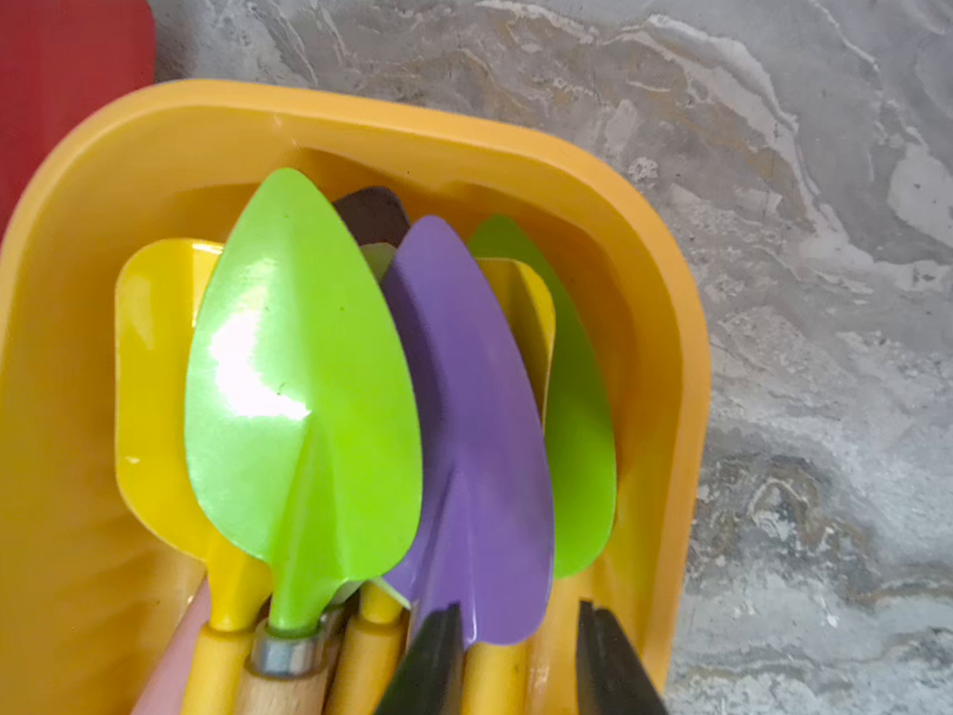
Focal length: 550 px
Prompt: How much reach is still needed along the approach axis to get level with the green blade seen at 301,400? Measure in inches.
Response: 1.9 in

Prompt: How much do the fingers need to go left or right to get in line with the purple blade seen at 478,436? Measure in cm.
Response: Left: 1.2 cm

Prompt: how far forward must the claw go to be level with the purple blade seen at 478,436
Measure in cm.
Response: 4.2 cm

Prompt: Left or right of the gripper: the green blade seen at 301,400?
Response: Left

